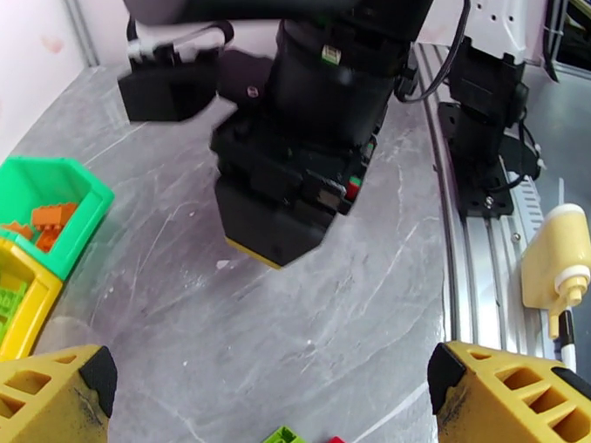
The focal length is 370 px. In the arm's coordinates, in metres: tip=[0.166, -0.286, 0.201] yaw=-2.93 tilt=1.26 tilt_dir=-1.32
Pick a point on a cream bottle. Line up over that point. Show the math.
Cream bottle: pixel (559, 254)
Where the gripper would land: (308, 433)
Gap right in the picture ≈ 0.212 m
Gap up in the picture ≈ 0.085 m
Picture right, in the arm's axes = (cos(yaw), sin(yaw)) = (cos(-2.93), sin(-2.93)) = (-0.978, -0.210)
Picture up, in the arm's axes = (-sin(yaw), cos(yaw)) = (0.210, -0.978)
Move = gap right · picture right + gap up · picture up = 0.212 · (-0.978, -0.210) + 0.085 · (0.210, -0.978) = (-0.189, -0.128) m
Goal = tip + move = (0.166, -0.286) + (-0.189, -0.128) = (-0.023, -0.414) m
Distance to move = √((-0.189)² + (-0.128)²) = 0.228 m
Lined up before moving (within 0.02 m)? 0.228 ≥ 0.02, so no
